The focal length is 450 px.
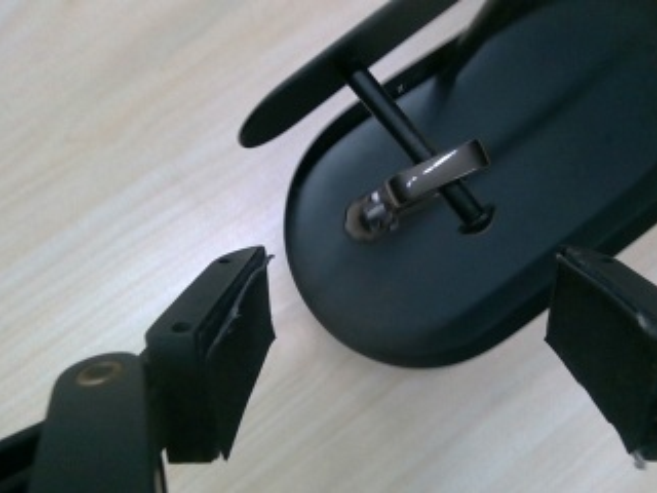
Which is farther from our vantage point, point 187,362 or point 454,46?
point 454,46

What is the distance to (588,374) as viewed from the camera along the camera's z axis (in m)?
0.083

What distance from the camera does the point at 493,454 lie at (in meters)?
0.261

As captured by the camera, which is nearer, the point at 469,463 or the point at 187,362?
the point at 187,362

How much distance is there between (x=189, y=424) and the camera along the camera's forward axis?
7.3cm

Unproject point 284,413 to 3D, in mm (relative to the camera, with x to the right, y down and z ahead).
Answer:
(-25, 98, 263)

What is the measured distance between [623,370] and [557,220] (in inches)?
8.57

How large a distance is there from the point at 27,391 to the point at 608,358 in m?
0.296

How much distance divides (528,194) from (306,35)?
168 mm

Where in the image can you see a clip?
[421,185]

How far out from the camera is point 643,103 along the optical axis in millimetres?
267

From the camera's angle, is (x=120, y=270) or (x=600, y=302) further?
(x=120, y=270)

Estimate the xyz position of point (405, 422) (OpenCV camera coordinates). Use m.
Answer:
(0.046, 0.105, 0.262)

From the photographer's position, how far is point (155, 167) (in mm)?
270

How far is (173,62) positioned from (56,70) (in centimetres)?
6.7

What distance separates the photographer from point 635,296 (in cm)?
7.1

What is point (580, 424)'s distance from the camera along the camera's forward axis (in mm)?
261

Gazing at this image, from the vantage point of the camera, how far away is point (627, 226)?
26.0cm
